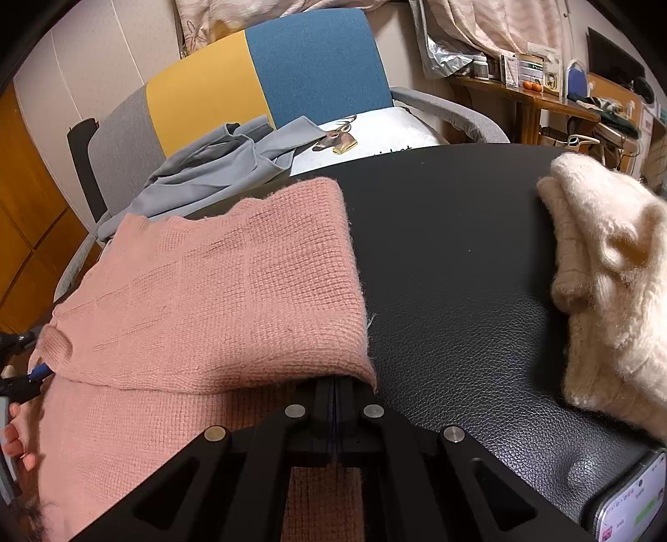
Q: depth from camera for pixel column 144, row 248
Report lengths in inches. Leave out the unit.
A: 9.1
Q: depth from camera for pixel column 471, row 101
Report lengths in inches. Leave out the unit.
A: 30.1
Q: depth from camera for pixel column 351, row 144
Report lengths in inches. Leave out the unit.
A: 19.7
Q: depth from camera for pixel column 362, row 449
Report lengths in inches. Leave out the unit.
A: 2.6
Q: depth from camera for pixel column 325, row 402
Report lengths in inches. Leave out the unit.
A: 3.3
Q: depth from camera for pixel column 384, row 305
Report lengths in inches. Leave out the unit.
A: 5.6
